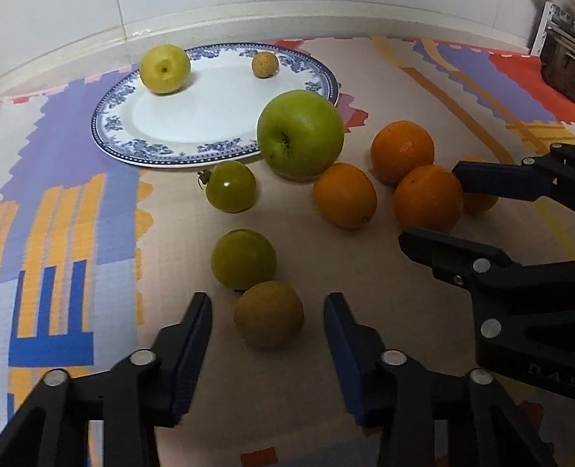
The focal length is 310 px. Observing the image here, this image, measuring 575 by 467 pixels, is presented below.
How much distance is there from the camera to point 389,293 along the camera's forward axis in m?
0.145

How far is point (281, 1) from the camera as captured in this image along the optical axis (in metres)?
0.296

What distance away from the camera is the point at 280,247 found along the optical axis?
159mm

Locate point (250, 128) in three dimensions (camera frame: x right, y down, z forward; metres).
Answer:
(-0.026, -0.077, 0.216)

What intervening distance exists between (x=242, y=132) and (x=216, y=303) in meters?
0.130

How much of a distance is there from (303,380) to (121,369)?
0.256ft

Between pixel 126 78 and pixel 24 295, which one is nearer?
pixel 24 295

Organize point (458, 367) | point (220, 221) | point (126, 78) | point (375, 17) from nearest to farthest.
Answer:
point (458, 367)
point (220, 221)
point (126, 78)
point (375, 17)

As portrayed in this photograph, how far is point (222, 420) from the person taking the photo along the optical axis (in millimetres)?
108

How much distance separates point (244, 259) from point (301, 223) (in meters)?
0.050

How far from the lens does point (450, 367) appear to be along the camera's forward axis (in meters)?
0.121

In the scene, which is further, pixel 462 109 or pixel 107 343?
pixel 462 109

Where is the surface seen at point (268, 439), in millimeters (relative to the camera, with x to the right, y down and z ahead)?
(-6, 84, 104)

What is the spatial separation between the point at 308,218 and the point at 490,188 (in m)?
0.108

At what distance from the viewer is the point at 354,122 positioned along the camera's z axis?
23.1cm

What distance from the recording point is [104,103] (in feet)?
0.763

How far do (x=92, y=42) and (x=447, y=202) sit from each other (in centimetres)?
39.5

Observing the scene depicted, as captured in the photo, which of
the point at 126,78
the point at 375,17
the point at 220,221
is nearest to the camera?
the point at 220,221

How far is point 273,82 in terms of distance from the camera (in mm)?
264

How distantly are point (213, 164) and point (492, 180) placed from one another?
6.51 inches

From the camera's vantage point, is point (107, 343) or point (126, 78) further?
point (126, 78)

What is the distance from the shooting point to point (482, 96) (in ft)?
0.958

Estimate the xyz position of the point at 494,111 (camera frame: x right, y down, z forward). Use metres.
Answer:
(0.239, -0.135, 0.271)
